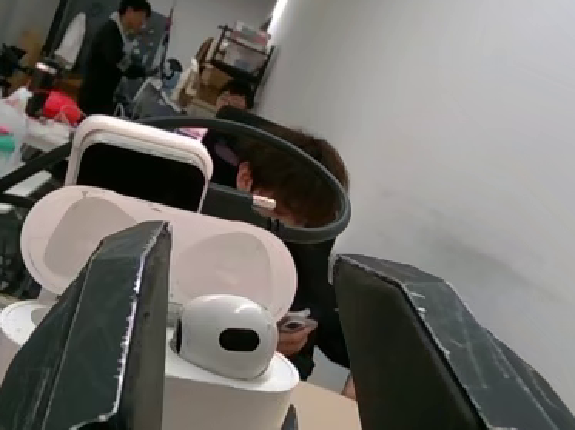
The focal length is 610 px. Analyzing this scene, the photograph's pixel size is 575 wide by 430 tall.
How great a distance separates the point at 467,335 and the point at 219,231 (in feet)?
0.37

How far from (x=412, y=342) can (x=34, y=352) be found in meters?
0.04

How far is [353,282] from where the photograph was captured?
0.303ft

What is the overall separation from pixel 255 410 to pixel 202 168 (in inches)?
3.22

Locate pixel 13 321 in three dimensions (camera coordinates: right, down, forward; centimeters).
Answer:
(-6.4, 2.5, 13.5)

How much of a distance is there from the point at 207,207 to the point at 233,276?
38 millimetres

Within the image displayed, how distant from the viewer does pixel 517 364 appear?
0.224ft

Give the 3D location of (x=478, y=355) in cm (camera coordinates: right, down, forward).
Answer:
(2.0, 1.5, 6.9)

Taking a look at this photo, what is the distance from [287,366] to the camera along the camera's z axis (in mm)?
155

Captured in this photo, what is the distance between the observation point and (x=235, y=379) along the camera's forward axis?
0.440 feet

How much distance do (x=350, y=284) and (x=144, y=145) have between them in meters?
0.11

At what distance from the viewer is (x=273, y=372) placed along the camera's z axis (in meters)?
0.15

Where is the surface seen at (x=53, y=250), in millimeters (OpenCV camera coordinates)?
(-62, 9, 156)

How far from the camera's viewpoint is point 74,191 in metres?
0.17

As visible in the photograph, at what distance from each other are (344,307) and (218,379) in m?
0.05

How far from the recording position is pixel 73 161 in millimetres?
185

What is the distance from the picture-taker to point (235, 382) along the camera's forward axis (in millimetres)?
133

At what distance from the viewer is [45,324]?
65mm
